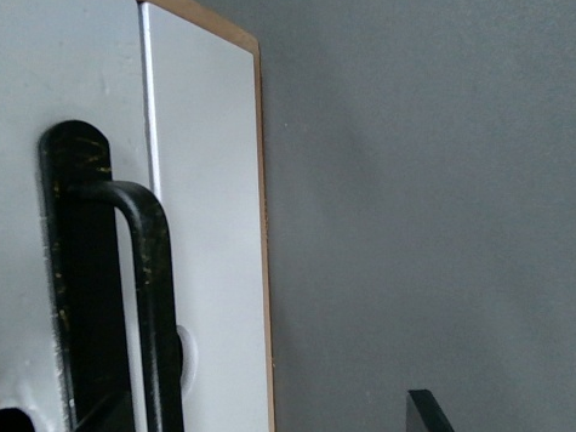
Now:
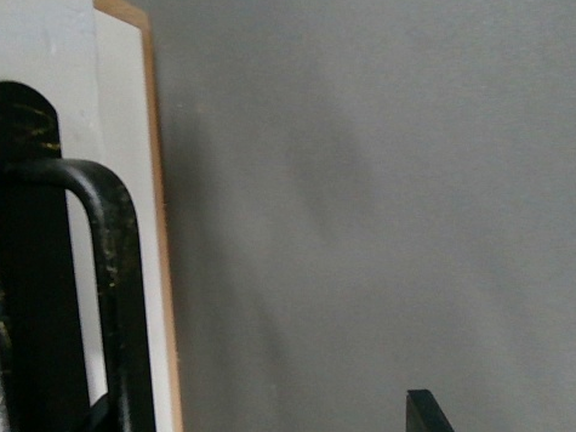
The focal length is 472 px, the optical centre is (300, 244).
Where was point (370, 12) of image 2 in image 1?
[477, 39]
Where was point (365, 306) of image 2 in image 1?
[461, 318]
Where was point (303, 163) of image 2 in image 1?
[405, 180]
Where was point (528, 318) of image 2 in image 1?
out of view
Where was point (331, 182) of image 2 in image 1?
[432, 199]
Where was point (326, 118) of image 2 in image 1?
[429, 138]
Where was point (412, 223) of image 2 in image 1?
[512, 240]
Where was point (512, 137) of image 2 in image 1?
out of view
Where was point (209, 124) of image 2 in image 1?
[313, 142]
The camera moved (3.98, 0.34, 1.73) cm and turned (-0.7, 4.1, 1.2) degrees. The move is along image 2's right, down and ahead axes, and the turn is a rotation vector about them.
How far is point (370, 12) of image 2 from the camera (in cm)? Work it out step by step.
In image 1: (477, 39)
Lens distortion: small
Without the rotation = (477, 39) rotated by (0.7, -4.1, -1.2) degrees = (436, 34)
Shift in x = 436 - 370 = 66 px
Pixels from centre = 436 - 300 = 136 px
Depth = (focal length * move right - pixels from centre * move ahead) / shift = (472 * 3.98 - 136 * 1.73) / 66 = (1878.56 - 235.28) / 66 = 1643.28 / 66 = 24.9 cm
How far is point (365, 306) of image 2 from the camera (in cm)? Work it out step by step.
In image 1: (461, 318)
Lens distortion: small
Without the rotation = (461, 318) rotated by (0.7, -4.1, -1.2) degrees = (425, 308)
Shift in x = 425 - 365 = 60 px
Pixels from centre = 425 - 300 = 125 px
Depth = (focal length * move right - pixels from centre * move ahead) / shift = (472 * 3.98 - 125 * 1.73) / 60 = (1878.56 - 216.25) / 60 = 1662.31 / 60 = 27.7 cm
